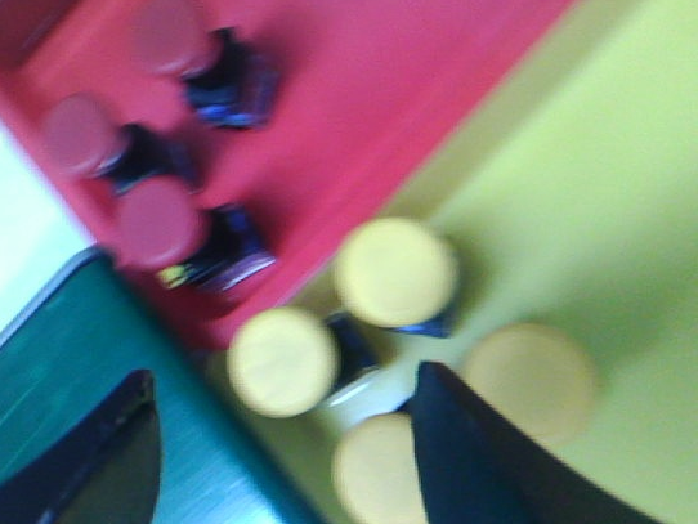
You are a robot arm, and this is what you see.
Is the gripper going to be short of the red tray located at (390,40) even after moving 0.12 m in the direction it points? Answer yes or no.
yes
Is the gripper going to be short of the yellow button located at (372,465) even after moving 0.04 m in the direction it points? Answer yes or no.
yes
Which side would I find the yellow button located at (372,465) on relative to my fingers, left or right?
Looks like right.
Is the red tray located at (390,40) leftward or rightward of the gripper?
right
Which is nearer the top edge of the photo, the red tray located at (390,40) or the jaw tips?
The red tray located at (390,40) is nearer the top of the photo than the jaw tips.
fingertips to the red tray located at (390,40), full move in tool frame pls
Shift 0.049 m to the right, 0.054 m up and 0.230 m forward.
